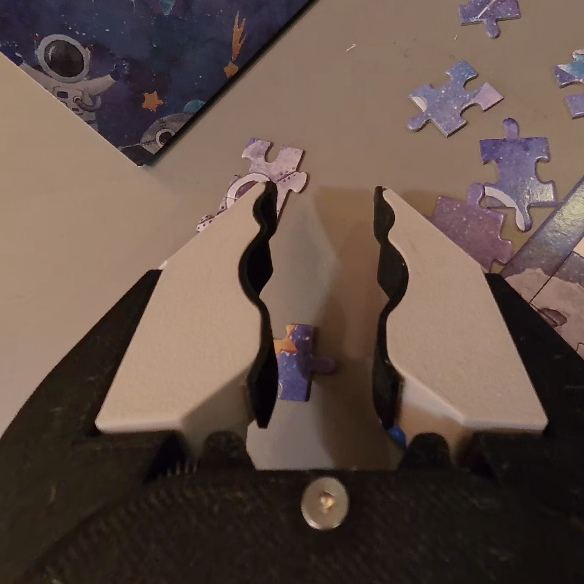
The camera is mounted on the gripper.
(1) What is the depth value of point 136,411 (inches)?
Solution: 2.8 in.
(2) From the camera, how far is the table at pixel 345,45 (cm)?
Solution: 17.8 cm.
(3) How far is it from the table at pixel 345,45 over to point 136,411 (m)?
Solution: 0.184 m.
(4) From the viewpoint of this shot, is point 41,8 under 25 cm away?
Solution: Yes.
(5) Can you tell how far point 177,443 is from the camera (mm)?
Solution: 69 mm.
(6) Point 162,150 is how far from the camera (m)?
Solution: 0.189 m.
